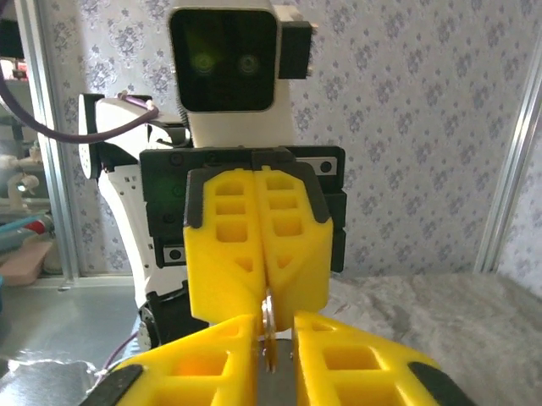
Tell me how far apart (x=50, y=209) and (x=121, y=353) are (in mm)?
703

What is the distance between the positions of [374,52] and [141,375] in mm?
749

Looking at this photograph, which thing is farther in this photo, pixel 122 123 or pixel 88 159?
pixel 88 159

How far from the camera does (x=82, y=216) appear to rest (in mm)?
705

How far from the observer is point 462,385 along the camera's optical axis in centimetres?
49.3

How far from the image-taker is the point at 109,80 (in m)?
0.63

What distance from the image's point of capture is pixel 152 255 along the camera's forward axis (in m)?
0.44

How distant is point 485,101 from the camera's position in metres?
0.75

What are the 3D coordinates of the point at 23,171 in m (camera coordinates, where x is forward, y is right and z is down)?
(1.054, -0.801, -0.104)

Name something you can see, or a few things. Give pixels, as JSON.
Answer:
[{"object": "keyring", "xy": [269, 328]}]

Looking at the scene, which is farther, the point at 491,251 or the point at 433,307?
the point at 491,251

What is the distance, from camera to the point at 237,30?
0.12 metres

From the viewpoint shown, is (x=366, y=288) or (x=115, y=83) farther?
(x=366, y=288)

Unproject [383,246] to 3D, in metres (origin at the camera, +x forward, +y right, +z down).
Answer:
(0.832, 0.280, 0.109)

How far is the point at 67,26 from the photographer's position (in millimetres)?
593

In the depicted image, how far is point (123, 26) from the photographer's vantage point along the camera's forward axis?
60.5cm

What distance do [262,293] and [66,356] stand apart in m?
0.56

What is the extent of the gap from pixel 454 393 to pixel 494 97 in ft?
2.90
